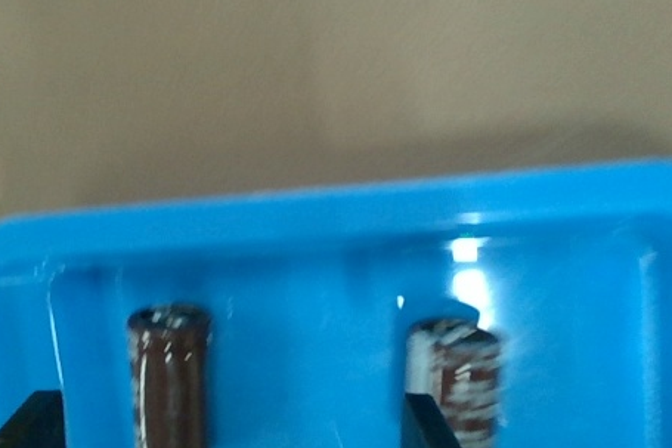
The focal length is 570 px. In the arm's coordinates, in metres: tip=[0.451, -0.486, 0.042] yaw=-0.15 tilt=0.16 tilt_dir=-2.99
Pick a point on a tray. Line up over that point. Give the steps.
Tray: pixel (309, 231)
Spot straight below the gripper: (260, 358)
Gap right in the picture ≈ 0.021 m
Gap up in the picture ≈ 0.054 m
Picture right, in the arm's axes = (cos(yaw), sin(yaw)) = (cos(-0.15), sin(-0.15)) = (0.989, -0.149)
Picture up, in the arm's axes = (-sin(yaw), cos(yaw)) = (0.149, 0.989)
Move = gap right * picture right + gap up * picture up = 0.021 * (0.989, -0.149) + 0.054 * (0.149, 0.989) = (0.029, 0.050) m
Target = tip + move = (0.451, -0.486) + (0.029, 0.050) = (0.480, -0.436) m
Length of the move = sqrt(0.029^2 + 0.050^2) = 0.058 m
Already lined up (within 0.02 m)? 0.058 >= 0.02, so no
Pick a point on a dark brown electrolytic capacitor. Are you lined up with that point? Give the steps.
Dark brown electrolytic capacitor: pixel (172, 401)
Spot straight below the gripper: (260, 358)
Gap right in the picture ≈ -0.026 m
Gap up in the picture ≈ -0.006 m
Picture right, in the arm's axes = (cos(yaw), sin(yaw)) = (cos(-0.15), sin(-0.15)) = (0.989, -0.149)
Picture up, in the arm's axes = (-sin(yaw), cos(yaw)) = (0.149, 0.989)
Move = gap right * picture right + gap up * picture up = -0.026 * (0.989, -0.149) + (-0.006) * (0.149, 0.989) = (-0.027, -0.002) m
Target = tip + move = (0.451, -0.486) + (-0.027, -0.002) = (0.424, -0.488) m
Length of the move = sqrt((-0.027)^2 + (-0.002)^2) = 0.027 m
Lined up (within 0.02 m)? 0.027 >= 0.02, so no
